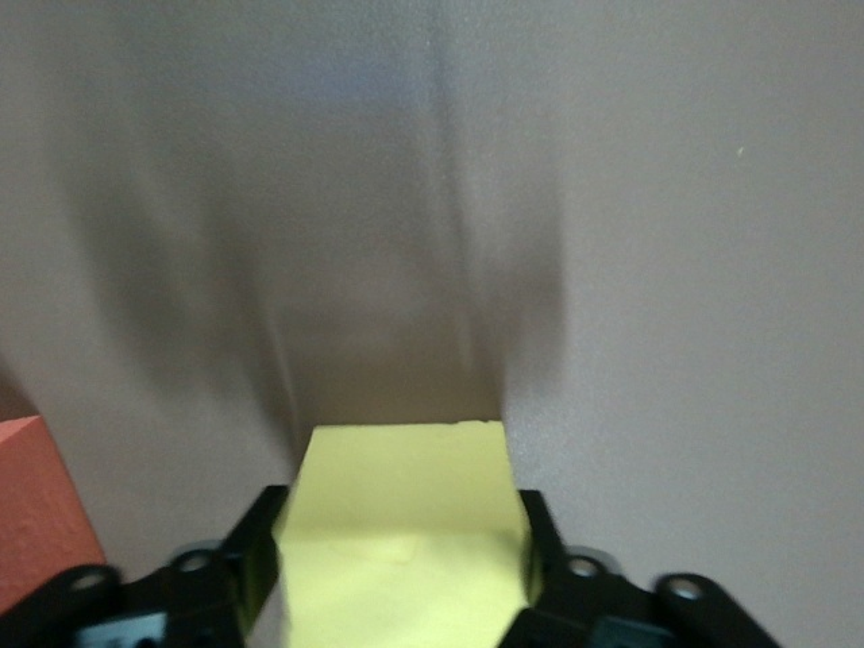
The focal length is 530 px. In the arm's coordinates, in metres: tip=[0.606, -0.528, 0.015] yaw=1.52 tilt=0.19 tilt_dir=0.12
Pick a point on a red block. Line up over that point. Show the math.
Red block: pixel (46, 532)
Where the gripper would land: (403, 527)
Offset right in the picture ~ -0.115 m
Offset up in the picture ~ -0.002 m
Picture right, in the arm's axes = (cos(yaw), sin(yaw)) = (cos(1.52), sin(1.52)) = (0.051, 0.999)
Picture up, in the arm's axes = (-sin(yaw), cos(yaw)) = (-0.999, 0.051)
Move = offset right * picture right + offset up * picture up = -0.115 * (0.051, 0.999) + (-0.002) * (-0.999, 0.051) = (-0.004, -0.115) m
Goal = tip + move = (0.606, -0.528) + (-0.004, -0.115) = (0.602, -0.643) m
Length of the move = sqrt((-0.004)**2 + (-0.115)**2) = 0.115 m
Lined up already (within 0.02 m)? 0.115 >= 0.02, so no
